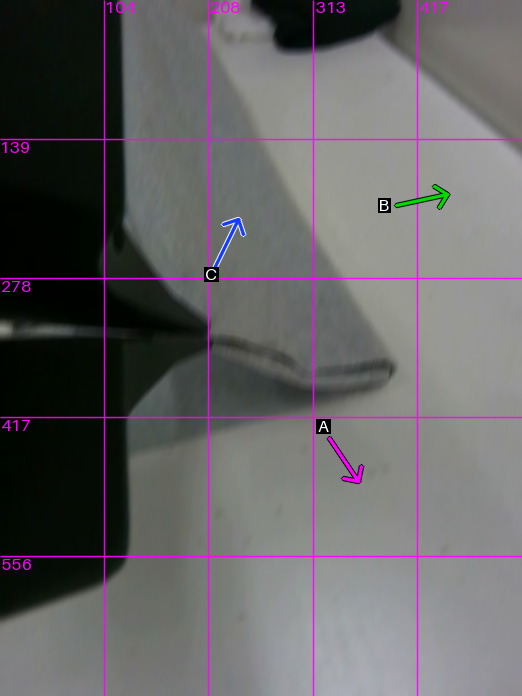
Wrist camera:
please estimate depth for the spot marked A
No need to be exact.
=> 22 cm
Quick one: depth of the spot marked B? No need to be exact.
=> 36 cm
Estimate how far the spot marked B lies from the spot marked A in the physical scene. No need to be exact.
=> 27 cm
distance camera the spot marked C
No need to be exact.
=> 34 cm
